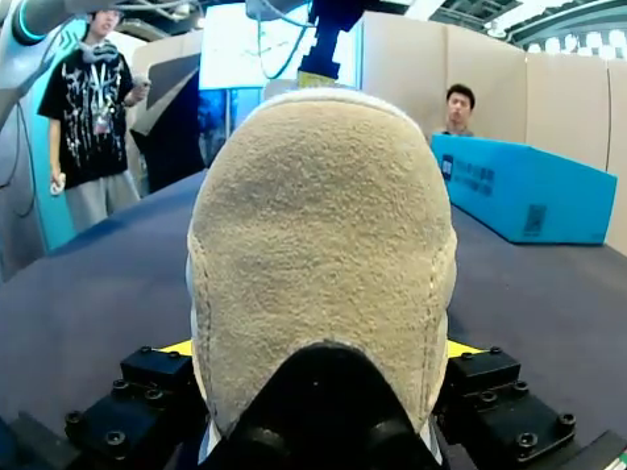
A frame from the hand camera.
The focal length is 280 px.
I want to know how far the surface at <343, 128> is from the camera. Give it in cm. Just the number.
6
Could you estimate how far the surface at <195, 128> is from the camera, in cm? Just the number.
192
Depth estimate for the surface at <220, 129>, please. Give it in cm. Just the number.
196
